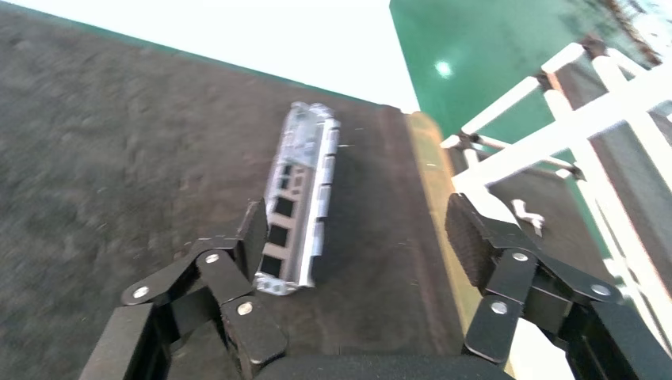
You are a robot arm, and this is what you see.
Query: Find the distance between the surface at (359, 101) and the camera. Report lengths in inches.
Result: 12.3 in
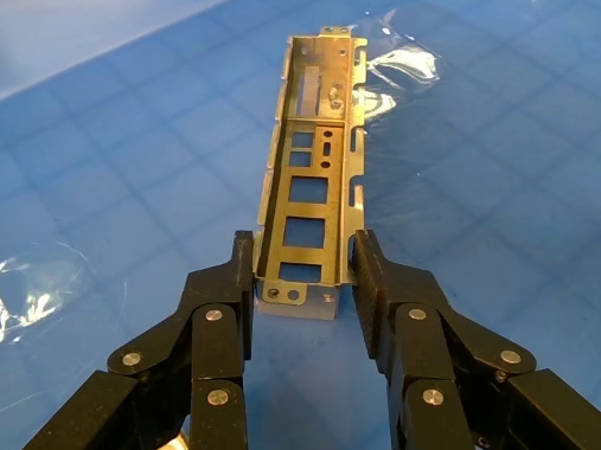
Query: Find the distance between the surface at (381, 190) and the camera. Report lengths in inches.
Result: 8.3 in
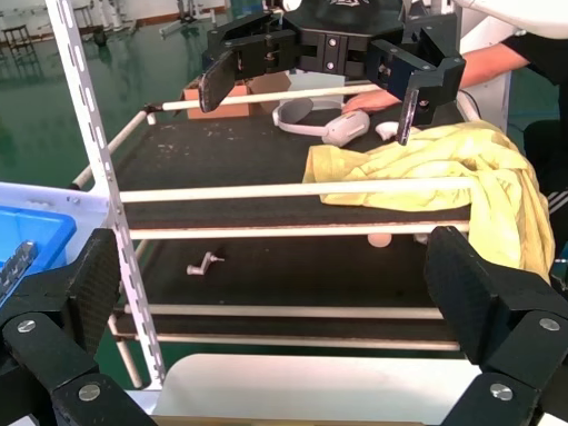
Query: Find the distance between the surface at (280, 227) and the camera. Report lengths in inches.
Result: 44.8 in
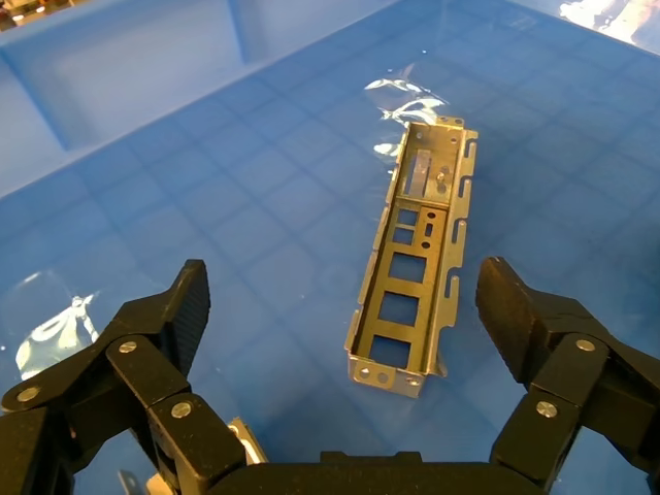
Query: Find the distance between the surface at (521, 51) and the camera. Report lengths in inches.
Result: 11.7 in
